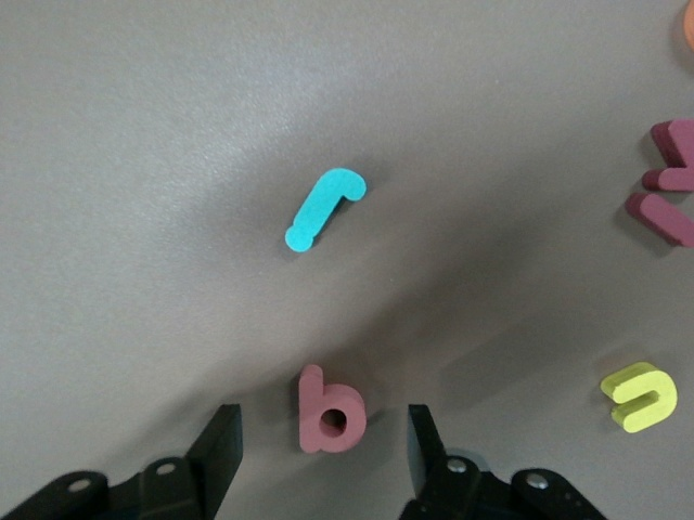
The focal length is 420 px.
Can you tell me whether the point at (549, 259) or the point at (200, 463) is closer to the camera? The point at (200, 463)
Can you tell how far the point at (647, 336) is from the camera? Around 163 mm
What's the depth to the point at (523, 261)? Around 154 mm
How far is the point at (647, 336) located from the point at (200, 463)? Around 168 mm
